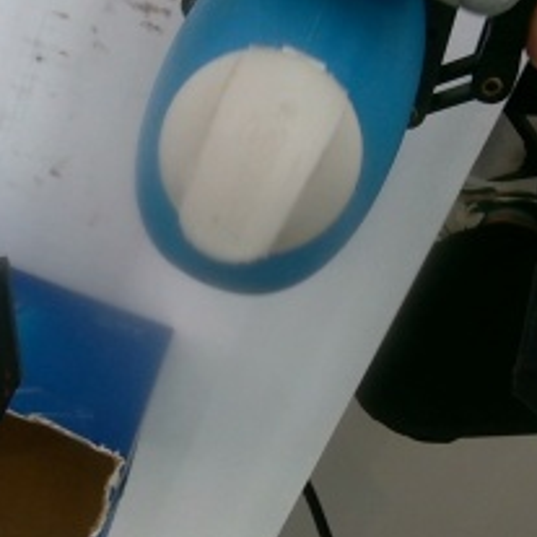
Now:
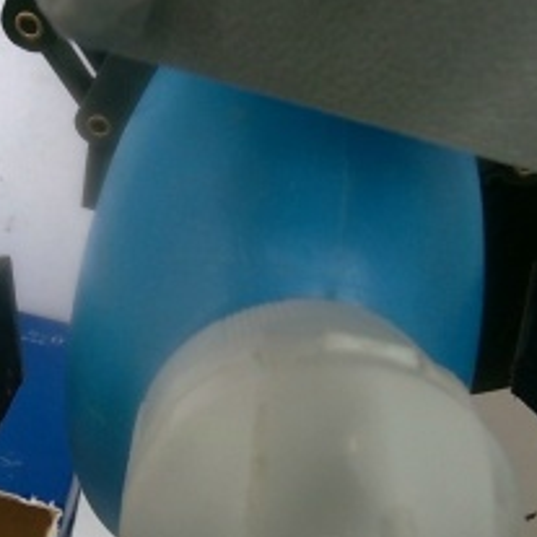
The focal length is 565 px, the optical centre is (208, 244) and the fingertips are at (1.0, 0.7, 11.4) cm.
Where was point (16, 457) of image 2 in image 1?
[87, 411]
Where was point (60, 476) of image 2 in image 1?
[124, 432]
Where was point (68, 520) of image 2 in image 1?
[127, 466]
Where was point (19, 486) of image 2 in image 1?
[91, 433]
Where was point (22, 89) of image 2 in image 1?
[118, 101]
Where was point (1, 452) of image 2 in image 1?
[74, 407]
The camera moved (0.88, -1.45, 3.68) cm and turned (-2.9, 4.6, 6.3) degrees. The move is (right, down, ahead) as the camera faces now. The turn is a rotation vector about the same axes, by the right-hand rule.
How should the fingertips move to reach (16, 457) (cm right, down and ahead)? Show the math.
Same point in image 1: (87, 411)
Lens distortion: small
Without the rotation = (87, 411) rotated by (2.9, -4.6, -6.3) degrees = (59, 398)
Disparity in y = 398 - 457 = -59 px
Pixels from centre = 398 - 244 = 154 px
Depth = (focal length * move down - pixels from centre * move ahead) / disparity = (565 * (-1.45) - 154 * 3.68) / (-59) = (-819.25 - 566.72) / (-59) = -1385.97 / (-59) = 23.5 cm
Right of the camera = (x - centre x) * depth / focal length = (16 - 208) * 23.5 / 565 = -8.0 cm
Down from the camera = (y - centre y) * depth / focal length = (457 - 244) * 23.5 / 565 = 8.9 cm
From the fingertips = (right, down, depth) - fingertips = (-8.0, 8.9, 23.5) - (1.0, 0.7, 11.4) = (-9.0, 8.2, 12.1) cm
Between the fingers? no
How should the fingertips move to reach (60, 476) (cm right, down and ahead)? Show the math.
Same point in image 1: (124, 432)
Lens distortion: small
Without the rotation = (124, 432) rotated by (2.9, -4.6, -6.3) degrees = (98, 414)
Disparity in y = 414 - 476 = -62 px
Pixels from centre = 414 - 244 = 170 px
Depth = (focal length * move down - pixels from centre * move ahead) / disparity = (565 * (-1.45) - 170 * 3.68) / (-62) = (-819.25 - 625.6) / (-62) = -1444.85 / (-62) = 23.3 cm
Right of the camera = (x - centre x) * depth / focal length = (60 - 208) * 23.3 / 565 = -6.1 cm
Down from the camera = (y - centre y) * depth / focal length = (476 - 244) * 23.3 / 565 = 9.6 cm
From the fingertips = (right, down, depth) - fingertips = (-6.1, 9.6, 23.3) - (1.0, 0.7, 11.4) = (-7.1, 8.9, 11.9) cm
Between the fingers? no
